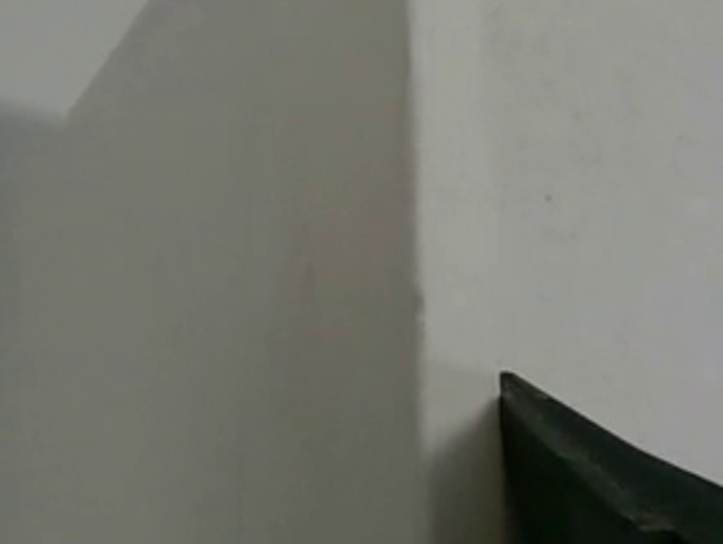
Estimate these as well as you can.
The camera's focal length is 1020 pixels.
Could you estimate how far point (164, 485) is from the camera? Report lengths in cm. 19.2 cm
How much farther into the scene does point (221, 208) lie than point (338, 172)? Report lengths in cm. 3.5 cm
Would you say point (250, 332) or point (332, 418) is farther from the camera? Point (250, 332)
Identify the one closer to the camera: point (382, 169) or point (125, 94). Point (382, 169)
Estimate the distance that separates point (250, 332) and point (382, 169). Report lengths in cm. 4.2 cm
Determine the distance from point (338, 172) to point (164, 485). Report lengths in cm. 7.5 cm
